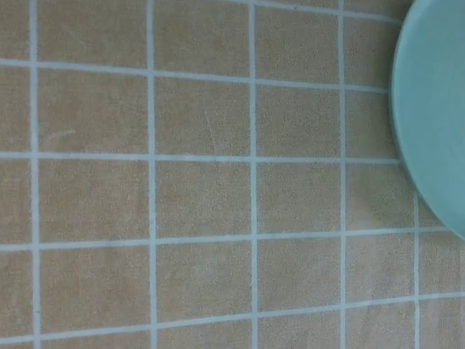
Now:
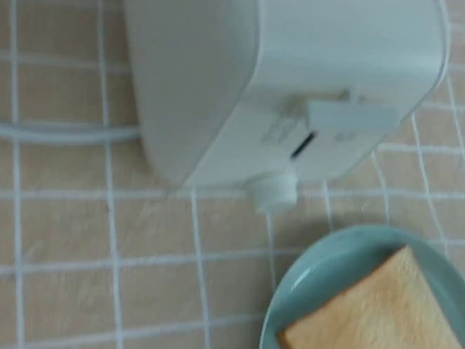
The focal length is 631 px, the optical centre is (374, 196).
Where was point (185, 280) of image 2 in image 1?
out of view
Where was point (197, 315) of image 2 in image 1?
[330, 5]
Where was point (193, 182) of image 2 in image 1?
out of view
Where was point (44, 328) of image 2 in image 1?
out of view
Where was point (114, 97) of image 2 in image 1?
out of view
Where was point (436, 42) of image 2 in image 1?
out of view
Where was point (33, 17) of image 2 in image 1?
out of view
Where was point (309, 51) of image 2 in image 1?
out of view
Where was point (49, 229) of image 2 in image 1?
out of view
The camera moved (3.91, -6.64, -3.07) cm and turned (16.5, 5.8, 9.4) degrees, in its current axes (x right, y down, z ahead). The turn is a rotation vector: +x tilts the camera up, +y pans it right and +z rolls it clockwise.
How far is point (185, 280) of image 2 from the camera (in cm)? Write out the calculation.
Same point in image 1: out of view, so can't triangulate
Depth by eye ~ 38.5 cm
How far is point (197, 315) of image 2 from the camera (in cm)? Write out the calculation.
Same point in image 1: (330, 5)
Lens distortion: small
With the camera's turn undone = (330, 5) rotated by (-16.5, -5.8, -9.4) degrees = (253, 205)
Disparity in y = 205 - 315 = -110 px
Pixels from centre = 205 - 196 = 9 px
Depth = (focal length * move down - pixels from centre * move ahead) / disparity = (631 * (-6.64) - 9 * (-3.07)) / (-110) = (-4189.84 - (-27.63)) / (-110) = -4162.21 / (-110) = 37.8 cm
